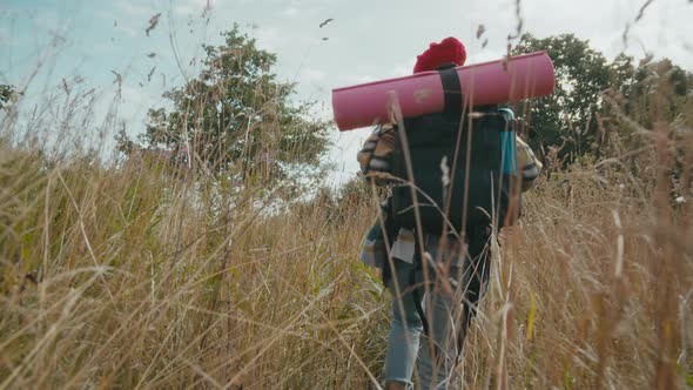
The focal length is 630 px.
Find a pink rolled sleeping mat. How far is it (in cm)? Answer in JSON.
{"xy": [445, 89], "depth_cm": 162.0}
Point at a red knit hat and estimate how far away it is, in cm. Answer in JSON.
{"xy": [441, 55], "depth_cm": 184.4}
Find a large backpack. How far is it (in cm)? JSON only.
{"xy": [456, 170], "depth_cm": 161.5}
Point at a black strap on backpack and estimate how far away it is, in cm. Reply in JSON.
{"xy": [451, 91], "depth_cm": 160.5}
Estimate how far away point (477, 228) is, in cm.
162.1
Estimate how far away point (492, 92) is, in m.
1.64
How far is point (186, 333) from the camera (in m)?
1.49
